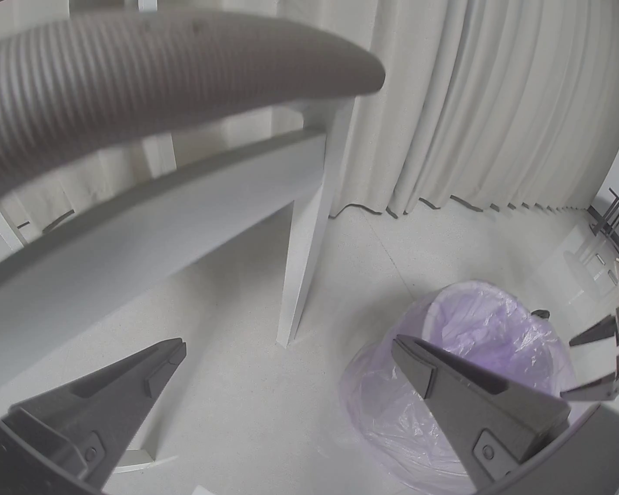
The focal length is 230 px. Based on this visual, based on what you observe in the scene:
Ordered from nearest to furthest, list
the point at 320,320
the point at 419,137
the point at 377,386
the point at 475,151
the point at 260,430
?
the point at 377,386 → the point at 260,430 → the point at 320,320 → the point at 419,137 → the point at 475,151

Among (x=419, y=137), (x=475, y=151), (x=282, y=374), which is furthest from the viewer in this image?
(x=475, y=151)

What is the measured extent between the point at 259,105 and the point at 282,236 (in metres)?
0.574

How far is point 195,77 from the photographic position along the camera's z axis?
0.039 meters

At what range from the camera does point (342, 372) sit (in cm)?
40.0

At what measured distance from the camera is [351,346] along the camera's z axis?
43.9 cm

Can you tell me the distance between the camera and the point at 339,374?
39.6 centimetres

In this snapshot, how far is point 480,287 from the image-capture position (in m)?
0.276

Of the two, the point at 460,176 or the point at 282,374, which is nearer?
the point at 282,374

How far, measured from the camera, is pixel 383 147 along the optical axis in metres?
0.584

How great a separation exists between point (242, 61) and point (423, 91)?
609 mm

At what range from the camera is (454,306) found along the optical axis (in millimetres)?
287

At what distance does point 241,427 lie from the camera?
30.4cm

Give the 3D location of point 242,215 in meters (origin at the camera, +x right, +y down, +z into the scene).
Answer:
(-0.034, -0.016, 0.111)

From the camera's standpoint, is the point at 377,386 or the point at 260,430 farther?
the point at 260,430

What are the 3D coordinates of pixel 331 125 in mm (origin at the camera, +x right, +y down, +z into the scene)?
(16, -78, 134)

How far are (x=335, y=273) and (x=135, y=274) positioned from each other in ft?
1.689

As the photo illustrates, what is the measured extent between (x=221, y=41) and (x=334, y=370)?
463 millimetres

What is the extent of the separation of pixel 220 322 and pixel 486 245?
93.3 centimetres

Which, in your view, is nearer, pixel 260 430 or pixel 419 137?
pixel 260 430

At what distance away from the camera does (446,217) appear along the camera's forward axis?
0.836 meters

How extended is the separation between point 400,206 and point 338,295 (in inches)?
14.84

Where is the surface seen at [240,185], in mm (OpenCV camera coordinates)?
(-31, -28, 98)
